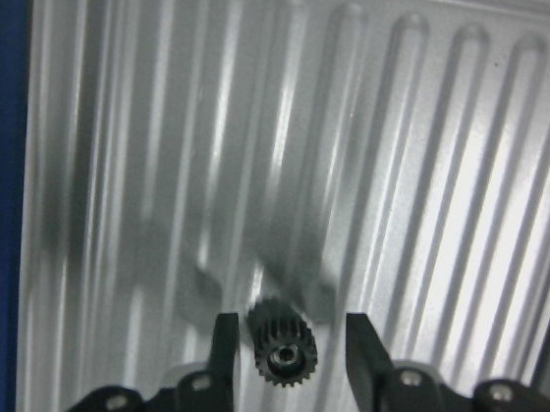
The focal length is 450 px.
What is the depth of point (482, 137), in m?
0.152
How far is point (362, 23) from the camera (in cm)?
14.2
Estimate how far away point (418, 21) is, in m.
0.143
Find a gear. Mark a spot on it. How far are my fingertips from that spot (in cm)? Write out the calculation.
Where the fingertips would meet: pixel (292, 344), depth ≈ 16.0 cm
Gear: pixel (286, 352), depth ≈ 15.6 cm
Forward = object depth − fingertip depth = 15.6 − 16.0 = -0.4 cm
Right of the fingertips ≈ -0.3 cm
Down from the fingertips ≈ 0.2 cm
Straight-line distance = √(forward² + right² + down²) = √((-0.4)² + (-0.3)² + 0.2²) = 0.5 cm
